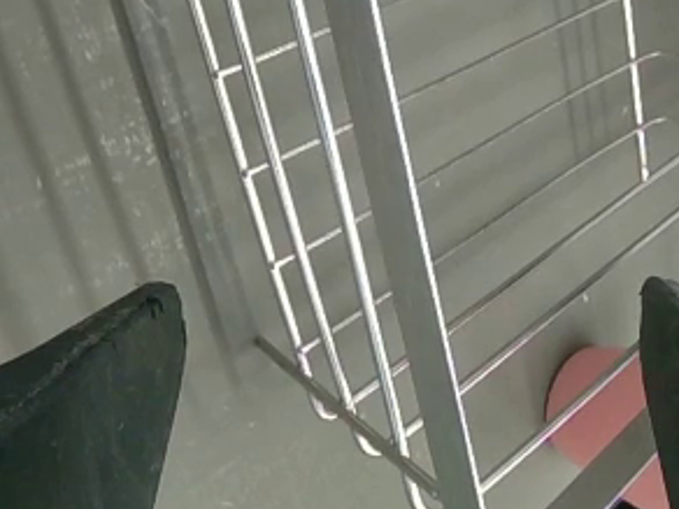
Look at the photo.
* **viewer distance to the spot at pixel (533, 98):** 37 cm
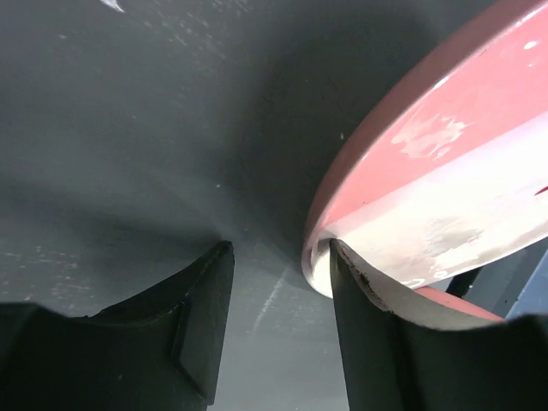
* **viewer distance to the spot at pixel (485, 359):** 4 cm
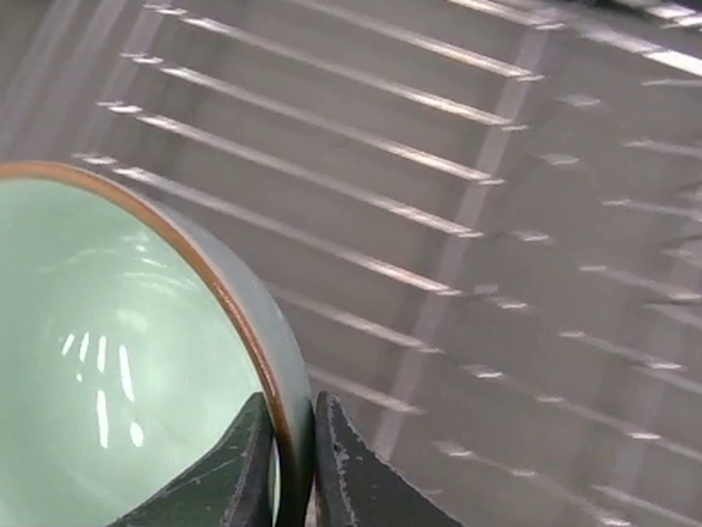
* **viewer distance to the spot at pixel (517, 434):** 33 cm
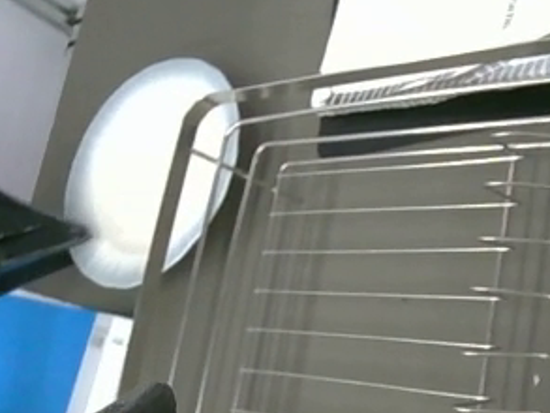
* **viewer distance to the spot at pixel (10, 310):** 78 cm
